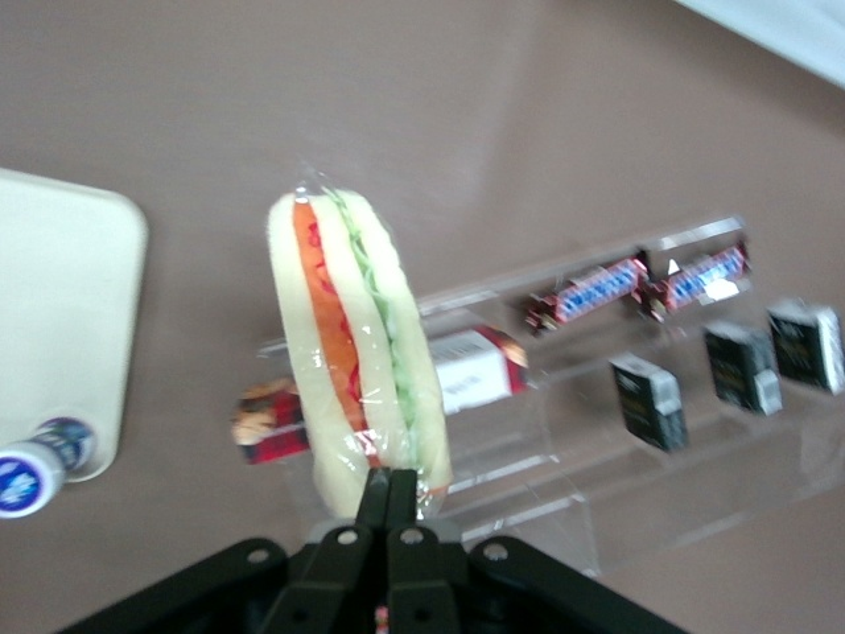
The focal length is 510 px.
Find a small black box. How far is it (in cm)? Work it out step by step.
Location: (650, 392)
Opposite edges: (641, 359), (661, 447)
Span in the image = sqrt((661 - 641)^2 + (447 - 359)^2) = 90 px
Physical span ≈ 7.7 cm
Distance = focal length * physical span / span in the image = 510 * 7.7 / 90 = 43.6 cm
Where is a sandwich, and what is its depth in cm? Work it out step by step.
Location: (365, 375)
Opposite edges: (292, 364), (424, 337)
Span in the image = sqrt((424 - 292)^2 + (364 - 337)^2) = 135 px
Physical span ≈ 4.6 cm
Distance = focal length * physical span / span in the image = 510 * 4.6 / 135 = 17.4 cm
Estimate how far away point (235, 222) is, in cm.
47.1
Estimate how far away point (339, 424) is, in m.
0.165
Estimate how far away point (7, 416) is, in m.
0.454
